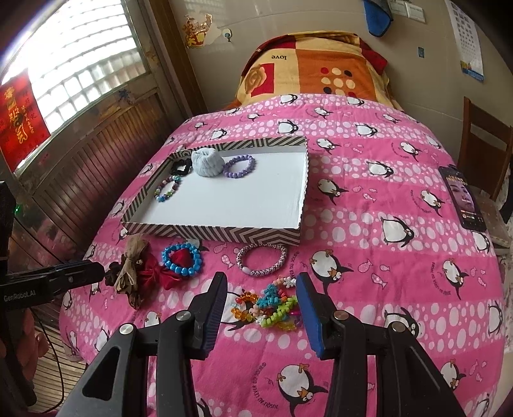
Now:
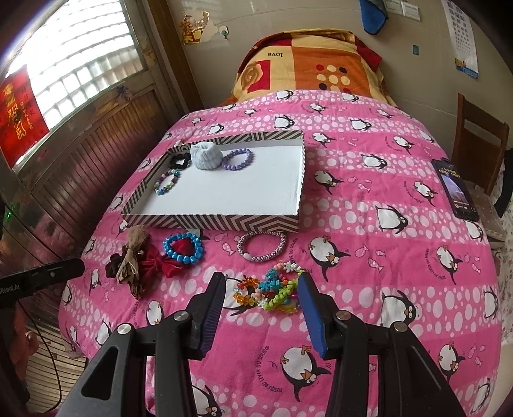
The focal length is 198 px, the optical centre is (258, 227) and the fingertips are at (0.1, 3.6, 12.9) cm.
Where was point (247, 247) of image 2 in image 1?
[246, 260]
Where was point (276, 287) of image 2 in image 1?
[275, 304]
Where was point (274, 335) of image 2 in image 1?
[272, 352]
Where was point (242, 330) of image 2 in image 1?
[239, 346]
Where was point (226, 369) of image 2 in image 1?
[222, 384]
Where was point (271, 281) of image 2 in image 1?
[269, 297]
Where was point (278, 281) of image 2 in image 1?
[277, 298]
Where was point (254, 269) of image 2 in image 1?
[253, 283]
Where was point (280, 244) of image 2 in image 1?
[280, 258]
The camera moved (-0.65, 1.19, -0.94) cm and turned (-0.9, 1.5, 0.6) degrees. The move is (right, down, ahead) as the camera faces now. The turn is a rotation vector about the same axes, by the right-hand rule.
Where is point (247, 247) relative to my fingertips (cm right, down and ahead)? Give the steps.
Match in image 1: (246, 260)
Lens distortion: small
Corrected for the turn = (246, 260) rotated by (0.9, -1.5, -0.6) degrees = (241, 257)
Disparity in y = 257 - 247 = 10 px
Pixels from centre = 257 - 227 = 30 px
Depth = (focal length * move down - pixels from centre * move ahead) / disparity = (198 * 1.19 - 30 * (-0.94)) / 10 = (235.62 - (-28.2)) / 10 = 263.82 / 10 = 26.4 cm
Right of the camera = (x - centre x) * depth / focal length = (247 - 258) * 26.4 / 198 = -1.5 cm
Down from the camera = (y - centre y) * depth / focal length = (247 - 227) * 26.4 / 198 = 2.7 cm
Offset = (right, down, depth) - fingertips = (-1.5, 2.7, 26.4) - (0.1, 3.6, 12.9) = (-1.6, -0.9, 13.5) cm
Between the fingers? no
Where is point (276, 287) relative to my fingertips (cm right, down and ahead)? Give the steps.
Match in image 1: (275, 304)
Lens distortion: too large to triangulate
Depth ≈ 20.2 cm
Right of the camera ≈ 1.9 cm
Down from the camera ≈ 6.3 cm
Offset = (right, down, depth) - fingertips = (1.9, 6.3, 20.2) - (0.1, 3.6, 12.9) = (1.8, 2.7, 7.3) cm
Between the fingers? no
